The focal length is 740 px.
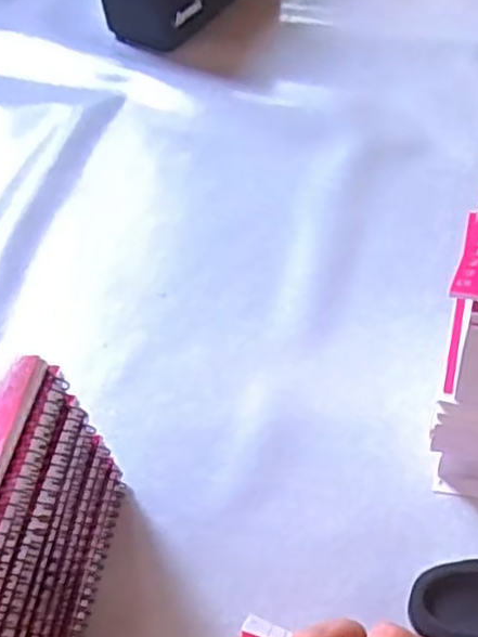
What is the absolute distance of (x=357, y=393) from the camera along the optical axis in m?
0.458

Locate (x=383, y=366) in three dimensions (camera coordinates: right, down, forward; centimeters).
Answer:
(9.3, 3.1, 47.3)

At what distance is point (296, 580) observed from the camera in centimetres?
37.9

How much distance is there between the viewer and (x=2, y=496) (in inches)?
11.84

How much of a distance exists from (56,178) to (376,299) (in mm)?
271

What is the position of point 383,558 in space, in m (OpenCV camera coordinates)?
(0.077, 0.128, 0.379)

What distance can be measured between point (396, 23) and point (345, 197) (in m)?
0.230

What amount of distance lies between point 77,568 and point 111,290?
225 millimetres

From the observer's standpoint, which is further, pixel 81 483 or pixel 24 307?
pixel 24 307

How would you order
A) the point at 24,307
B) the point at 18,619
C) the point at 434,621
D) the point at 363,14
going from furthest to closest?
the point at 363,14
the point at 24,307
the point at 434,621
the point at 18,619

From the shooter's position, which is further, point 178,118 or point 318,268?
point 178,118

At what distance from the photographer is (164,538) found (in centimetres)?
40.4

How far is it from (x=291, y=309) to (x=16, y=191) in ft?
0.800

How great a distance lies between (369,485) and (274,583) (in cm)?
7.8

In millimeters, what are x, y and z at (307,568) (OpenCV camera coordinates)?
(36, 134, 383)

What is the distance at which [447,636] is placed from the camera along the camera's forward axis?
337 mm

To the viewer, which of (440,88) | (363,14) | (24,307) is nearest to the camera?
(24,307)

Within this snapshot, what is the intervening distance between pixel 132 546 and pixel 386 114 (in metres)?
0.423

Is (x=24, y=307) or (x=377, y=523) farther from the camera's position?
(x=24, y=307)

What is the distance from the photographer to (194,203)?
603 millimetres

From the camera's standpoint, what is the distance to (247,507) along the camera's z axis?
41.5 centimetres

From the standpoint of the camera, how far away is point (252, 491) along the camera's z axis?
42.1cm

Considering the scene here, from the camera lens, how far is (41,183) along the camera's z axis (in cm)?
61.5
